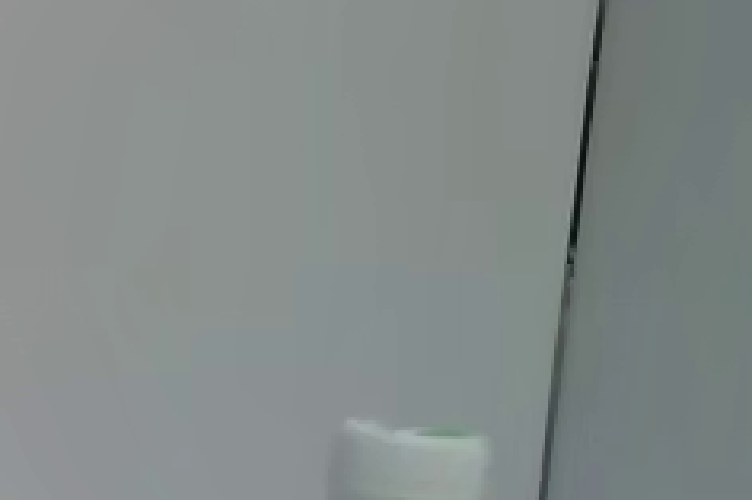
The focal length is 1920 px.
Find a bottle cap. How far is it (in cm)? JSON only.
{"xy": [396, 476], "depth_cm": 37.5}
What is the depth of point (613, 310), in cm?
83.7
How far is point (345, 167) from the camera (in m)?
0.801
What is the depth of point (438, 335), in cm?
83.0
